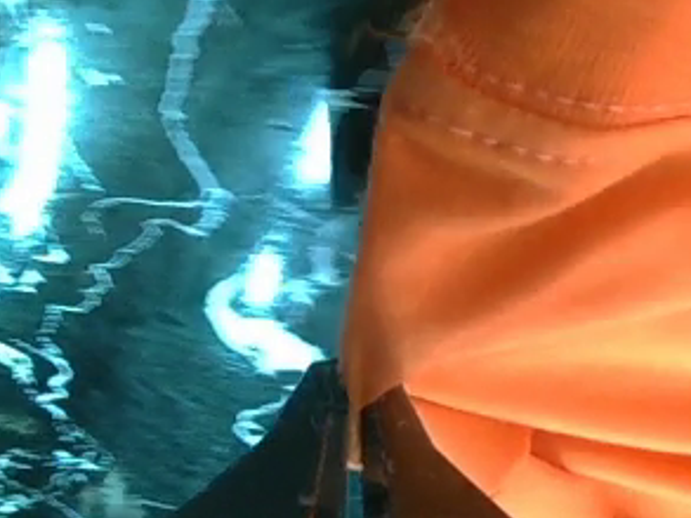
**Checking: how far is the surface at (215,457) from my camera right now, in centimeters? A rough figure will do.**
It's roughly 23 centimeters from the lens.

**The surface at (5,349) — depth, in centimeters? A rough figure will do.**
Maybe 19 centimeters.

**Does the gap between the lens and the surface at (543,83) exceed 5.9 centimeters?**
yes

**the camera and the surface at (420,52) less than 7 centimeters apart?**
no

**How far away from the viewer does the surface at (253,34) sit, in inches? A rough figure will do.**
It's roughly 5 inches from the lens.

